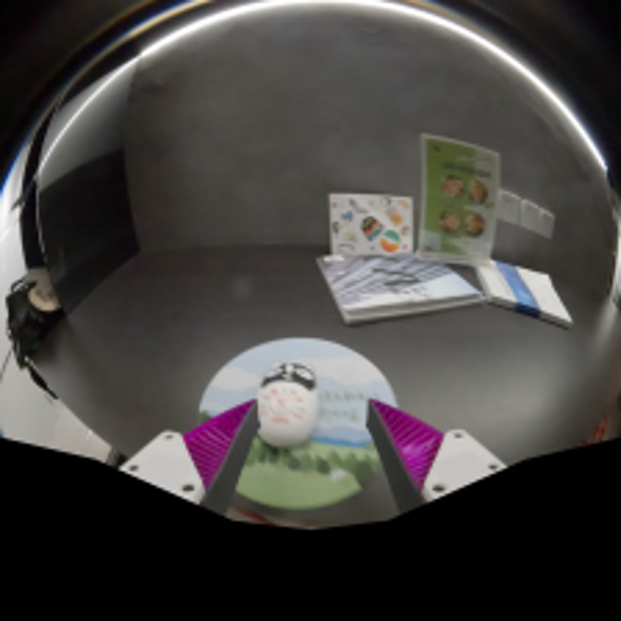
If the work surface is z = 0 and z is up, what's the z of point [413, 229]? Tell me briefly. It's 7 cm up.
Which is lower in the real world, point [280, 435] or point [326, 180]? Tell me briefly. It's point [280, 435].
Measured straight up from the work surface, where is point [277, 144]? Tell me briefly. It's 28 cm up.
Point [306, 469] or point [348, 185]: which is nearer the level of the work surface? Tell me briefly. It's point [306, 469].
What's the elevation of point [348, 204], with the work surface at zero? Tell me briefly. It's 13 cm up.
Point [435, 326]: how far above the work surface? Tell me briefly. Its height is 0 cm.
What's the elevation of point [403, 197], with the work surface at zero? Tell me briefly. Its height is 15 cm.
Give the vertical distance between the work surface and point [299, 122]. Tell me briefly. Its height is 34 cm.
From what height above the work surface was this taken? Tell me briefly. The camera is at 23 cm.
